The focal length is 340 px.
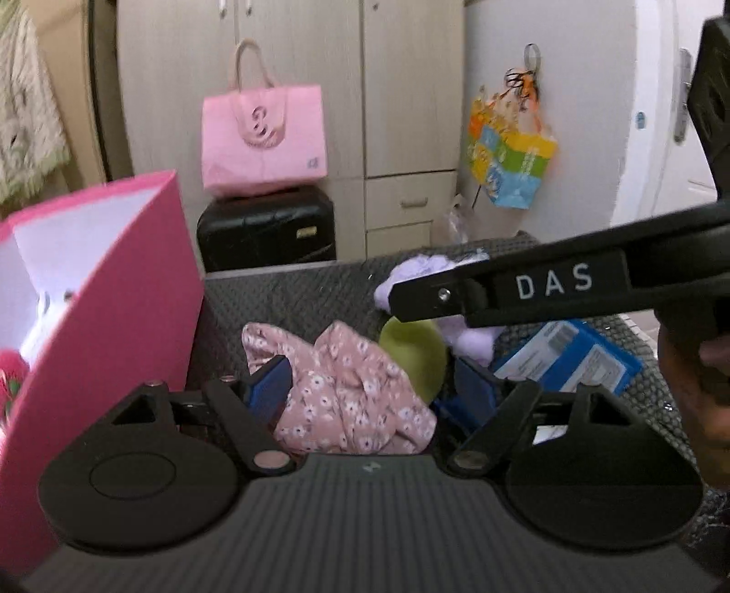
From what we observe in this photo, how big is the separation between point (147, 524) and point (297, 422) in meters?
0.09

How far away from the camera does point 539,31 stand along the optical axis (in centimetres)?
58.8

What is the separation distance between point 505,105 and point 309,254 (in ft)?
2.03

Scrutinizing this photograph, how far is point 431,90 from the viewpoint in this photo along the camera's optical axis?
36.82 inches

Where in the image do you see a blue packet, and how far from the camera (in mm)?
[570, 361], 180 mm

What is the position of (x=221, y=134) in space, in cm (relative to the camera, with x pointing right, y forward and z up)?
(-36.5, 73.0, 36.2)

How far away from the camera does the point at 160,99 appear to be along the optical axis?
2.280 ft

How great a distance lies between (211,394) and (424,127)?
1074 millimetres

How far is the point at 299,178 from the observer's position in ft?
2.63

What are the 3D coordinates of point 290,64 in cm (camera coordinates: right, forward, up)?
(-21.2, 77.1, 58.9)

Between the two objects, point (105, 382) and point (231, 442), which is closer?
point (231, 442)

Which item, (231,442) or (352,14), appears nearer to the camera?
(231,442)

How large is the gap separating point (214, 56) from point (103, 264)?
877 mm

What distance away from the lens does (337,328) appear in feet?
0.62

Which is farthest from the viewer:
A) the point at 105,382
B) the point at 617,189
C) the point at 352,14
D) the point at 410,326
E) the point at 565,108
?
the point at 352,14

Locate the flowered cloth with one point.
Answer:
[351,392]

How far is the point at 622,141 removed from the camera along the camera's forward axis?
18.62 inches

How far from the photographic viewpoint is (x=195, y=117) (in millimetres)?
759

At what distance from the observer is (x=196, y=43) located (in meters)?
0.65
